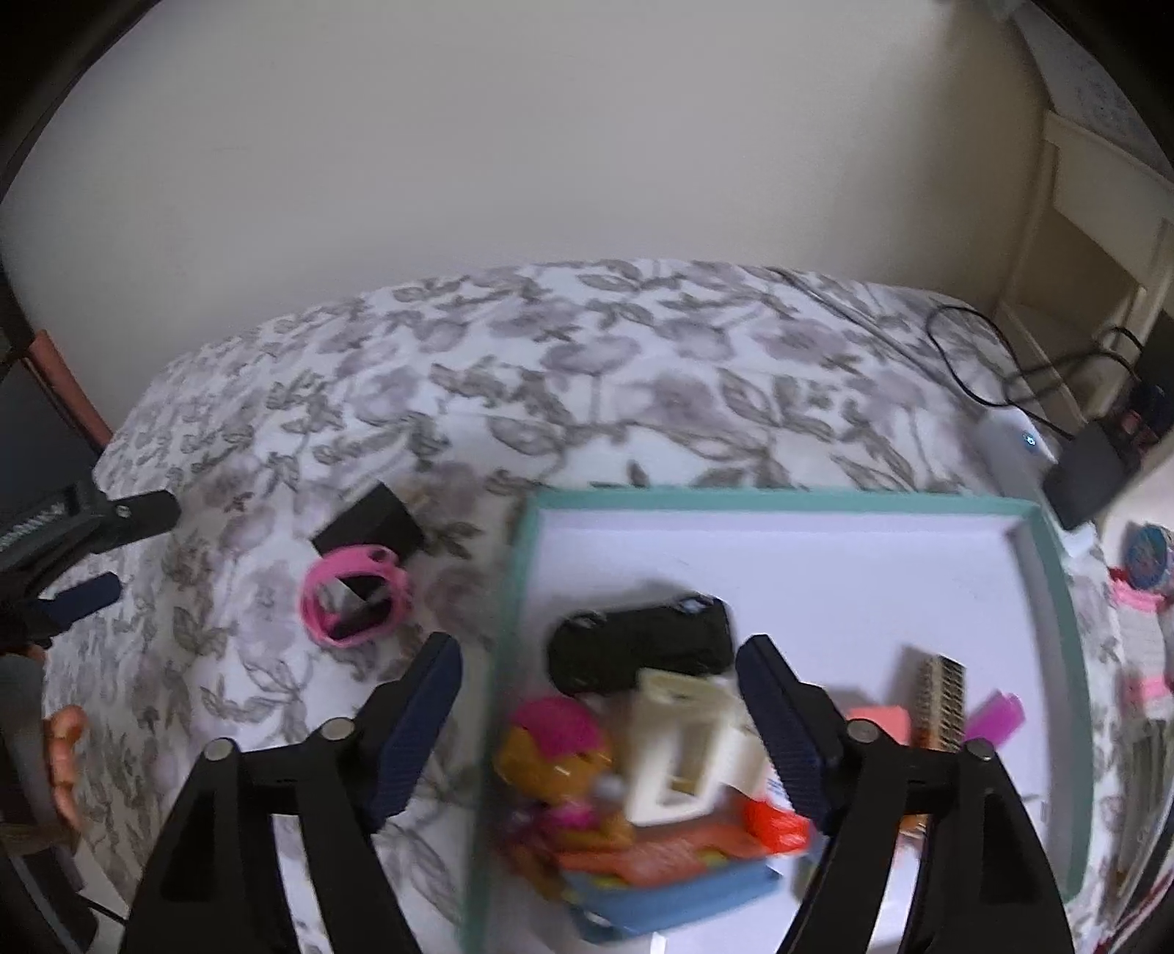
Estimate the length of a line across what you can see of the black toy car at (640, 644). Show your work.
Actual span ≈ 7.3 cm
Endpoints: (547, 661), (729, 629)
Span in the image = √((729 - 547)² + (661 - 629)²) = 185 px
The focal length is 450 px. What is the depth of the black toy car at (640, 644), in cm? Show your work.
Distance from the camera = focal length · actual span / span in the image = 450 · 7.3 / 185 = 17.8 cm
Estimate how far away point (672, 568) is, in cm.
21.2
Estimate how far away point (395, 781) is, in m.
0.07
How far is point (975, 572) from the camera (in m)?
0.18
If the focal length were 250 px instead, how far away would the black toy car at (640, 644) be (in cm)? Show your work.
Distance from the camera = focal length · actual span / span in the image = 250 · 7.3 / 185 = 9.9 cm
